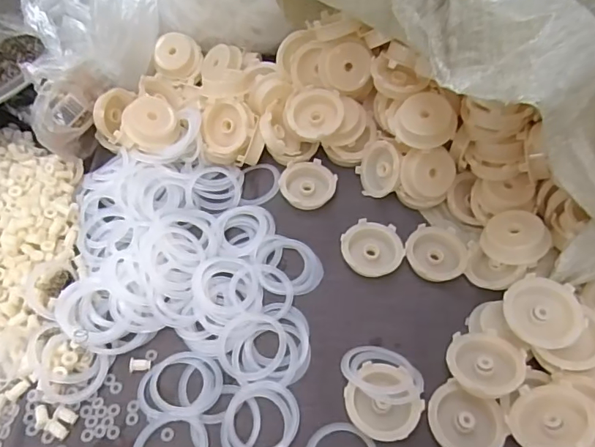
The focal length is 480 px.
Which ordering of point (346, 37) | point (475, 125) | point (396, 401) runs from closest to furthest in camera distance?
point (396, 401), point (475, 125), point (346, 37)

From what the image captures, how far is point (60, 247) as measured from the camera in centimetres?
42.3

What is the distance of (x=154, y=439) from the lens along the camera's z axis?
35.2cm

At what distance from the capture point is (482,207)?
1.441ft

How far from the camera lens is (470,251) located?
42.7 centimetres

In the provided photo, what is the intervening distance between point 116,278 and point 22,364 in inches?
3.63

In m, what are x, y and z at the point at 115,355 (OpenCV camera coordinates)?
(-0.146, 0.106, 0.385)

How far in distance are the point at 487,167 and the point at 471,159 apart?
18 millimetres

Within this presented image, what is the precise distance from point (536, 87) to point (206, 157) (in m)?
0.318

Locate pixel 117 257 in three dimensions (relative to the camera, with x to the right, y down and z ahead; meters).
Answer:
(-0.148, 0.028, 0.396)

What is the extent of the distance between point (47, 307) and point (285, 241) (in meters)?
0.204

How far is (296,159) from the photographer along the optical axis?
483mm

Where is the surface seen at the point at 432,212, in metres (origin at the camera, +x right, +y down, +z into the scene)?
(0.133, -0.010, 0.470)

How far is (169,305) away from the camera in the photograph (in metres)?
0.397

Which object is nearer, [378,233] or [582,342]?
[582,342]

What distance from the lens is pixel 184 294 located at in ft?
1.328

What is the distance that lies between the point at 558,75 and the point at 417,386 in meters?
0.229

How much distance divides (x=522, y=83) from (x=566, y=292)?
175 millimetres

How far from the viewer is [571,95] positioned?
0.254 meters

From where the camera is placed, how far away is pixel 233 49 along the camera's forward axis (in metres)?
0.532

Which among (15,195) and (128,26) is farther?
(128,26)

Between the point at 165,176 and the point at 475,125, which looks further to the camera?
the point at 165,176

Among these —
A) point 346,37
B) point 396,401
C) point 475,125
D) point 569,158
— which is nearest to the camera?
point 569,158
